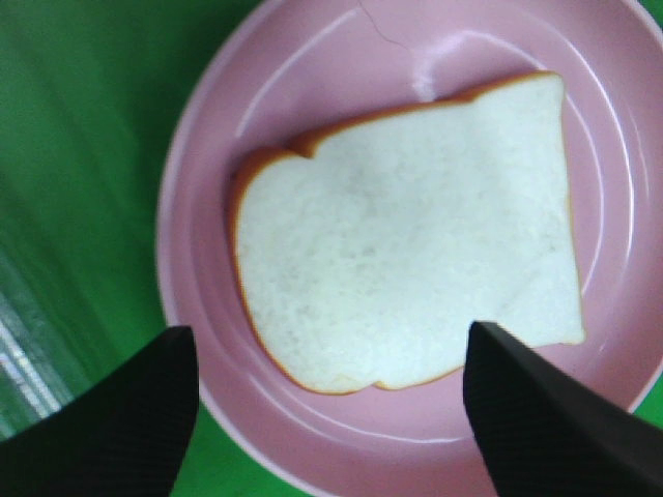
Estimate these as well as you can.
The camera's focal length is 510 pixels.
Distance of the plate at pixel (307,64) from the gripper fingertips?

0.101 meters

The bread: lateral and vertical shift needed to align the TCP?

Right by 0.026 meters and up by 0.010 meters

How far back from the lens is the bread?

0.176 meters

